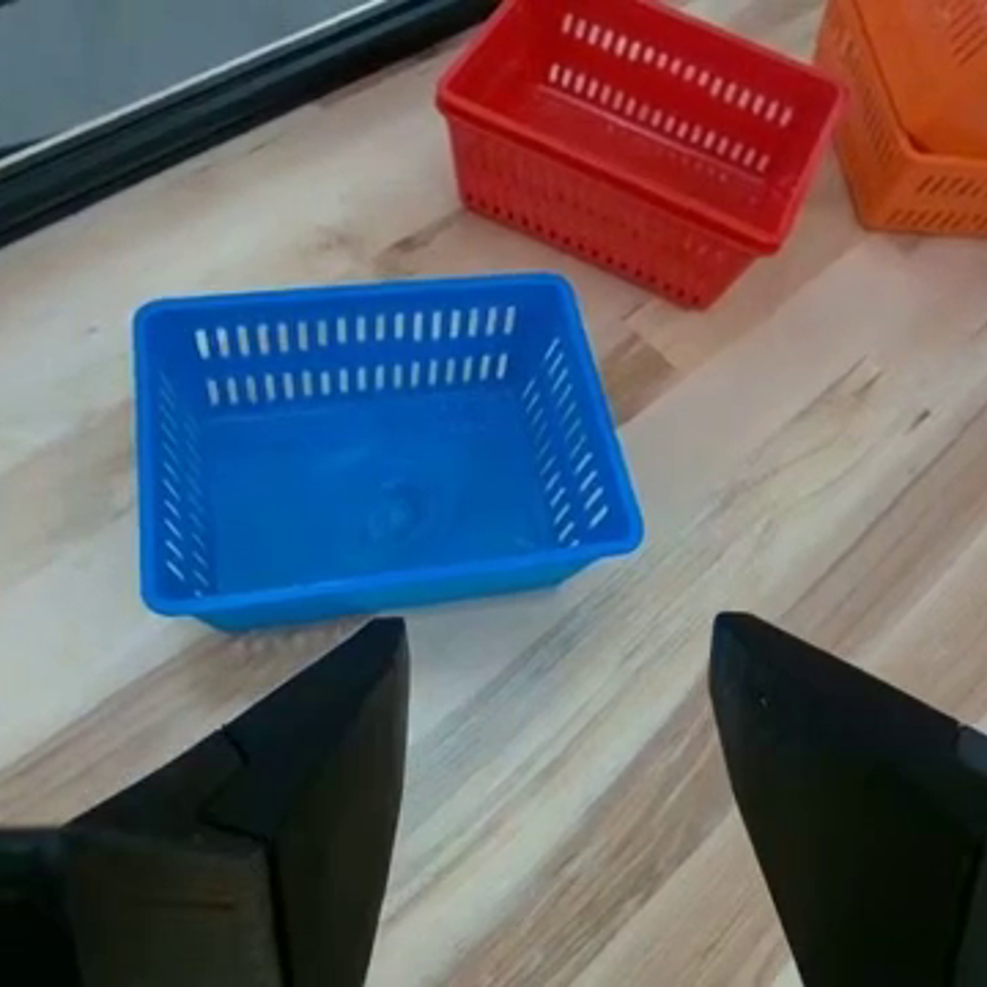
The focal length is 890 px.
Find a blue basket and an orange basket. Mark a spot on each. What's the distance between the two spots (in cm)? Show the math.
Blue basket: pixel (387, 470), depth ≈ 34.9 cm
Orange basket: pixel (922, 193), depth ≈ 42.4 cm
Gap across the image ≈ 28.4 cm
Depth gap = 42.4 - 34.9 = 7.5 cm
Total distance = sqrt(gap across the image^2 + depth gap^2) = sqrt(28.4^2 + 7.5^2) = 29.4 cm
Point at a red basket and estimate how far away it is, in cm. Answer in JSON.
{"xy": [637, 122], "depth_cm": 44.4}
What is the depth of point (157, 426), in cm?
28.8
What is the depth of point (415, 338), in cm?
33.9
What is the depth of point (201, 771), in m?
0.07
